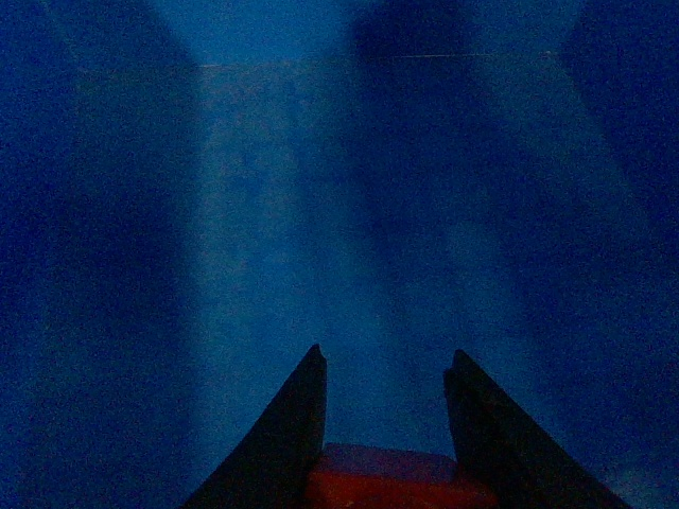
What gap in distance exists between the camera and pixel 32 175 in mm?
220

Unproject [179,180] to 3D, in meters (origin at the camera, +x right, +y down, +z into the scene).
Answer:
(-0.098, -0.049, 0.248)

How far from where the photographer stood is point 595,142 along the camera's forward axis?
0.274 meters

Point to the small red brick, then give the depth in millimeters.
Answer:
[398, 478], 69 millimeters

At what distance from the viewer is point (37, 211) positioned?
21.4 cm

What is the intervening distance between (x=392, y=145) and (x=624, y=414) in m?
0.185

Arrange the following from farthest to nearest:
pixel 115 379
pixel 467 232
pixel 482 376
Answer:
pixel 467 232
pixel 115 379
pixel 482 376

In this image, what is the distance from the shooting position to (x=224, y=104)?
26.4cm

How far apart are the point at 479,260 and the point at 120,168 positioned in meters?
0.211

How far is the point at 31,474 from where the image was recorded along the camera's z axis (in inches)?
6.69

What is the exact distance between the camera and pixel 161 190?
0.245 metres

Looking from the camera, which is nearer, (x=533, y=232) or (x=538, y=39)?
(x=533, y=232)

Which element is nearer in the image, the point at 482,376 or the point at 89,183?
the point at 482,376

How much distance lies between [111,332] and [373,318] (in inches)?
4.94

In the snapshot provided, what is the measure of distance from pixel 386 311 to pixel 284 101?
0.161 m

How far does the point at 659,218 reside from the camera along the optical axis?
0.229 metres

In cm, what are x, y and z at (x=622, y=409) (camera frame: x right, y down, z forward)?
(12.7, 6.8, 19.6)

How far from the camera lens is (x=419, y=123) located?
10.78 inches
